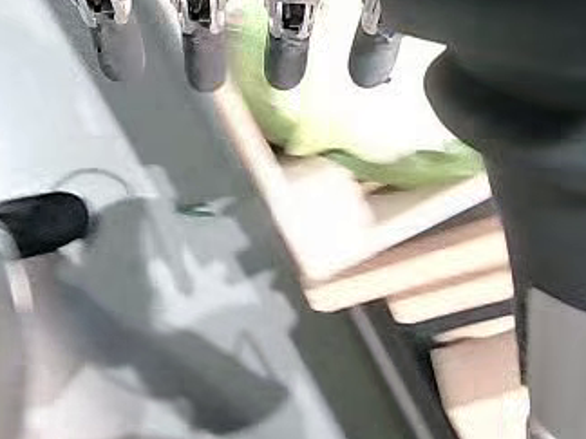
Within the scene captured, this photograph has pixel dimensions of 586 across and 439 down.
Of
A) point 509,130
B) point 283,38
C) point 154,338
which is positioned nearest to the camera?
point 509,130

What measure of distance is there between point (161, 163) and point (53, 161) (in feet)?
0.424

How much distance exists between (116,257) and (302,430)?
1.157ft

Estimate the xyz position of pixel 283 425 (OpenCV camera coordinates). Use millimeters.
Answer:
(-15, 281, 778)

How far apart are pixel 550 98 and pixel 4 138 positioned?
0.677 metres

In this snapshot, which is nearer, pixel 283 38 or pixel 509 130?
pixel 509 130

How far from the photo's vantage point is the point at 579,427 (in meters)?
0.085

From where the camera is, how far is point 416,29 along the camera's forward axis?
0.245 feet

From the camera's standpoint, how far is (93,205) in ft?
2.193

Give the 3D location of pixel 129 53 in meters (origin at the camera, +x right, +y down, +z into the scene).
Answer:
(-0.049, -0.050, 0.165)

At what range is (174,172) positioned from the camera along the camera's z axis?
71.1 centimetres

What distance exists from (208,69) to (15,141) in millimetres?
539

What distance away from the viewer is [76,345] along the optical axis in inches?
26.09

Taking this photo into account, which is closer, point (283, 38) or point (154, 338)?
point (283, 38)

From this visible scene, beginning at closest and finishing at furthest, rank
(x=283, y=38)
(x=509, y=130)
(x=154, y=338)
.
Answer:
(x=509, y=130), (x=283, y=38), (x=154, y=338)

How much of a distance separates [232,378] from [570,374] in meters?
0.702

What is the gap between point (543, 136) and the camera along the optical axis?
0.066 metres

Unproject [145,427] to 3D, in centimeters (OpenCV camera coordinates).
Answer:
(-18.4, 25.9, 70.0)

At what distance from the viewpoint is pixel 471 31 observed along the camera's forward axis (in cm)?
6.6

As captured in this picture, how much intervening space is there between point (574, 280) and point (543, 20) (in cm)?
3.4

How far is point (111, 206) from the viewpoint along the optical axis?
2.221 ft

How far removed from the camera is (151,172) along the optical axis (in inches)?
27.48
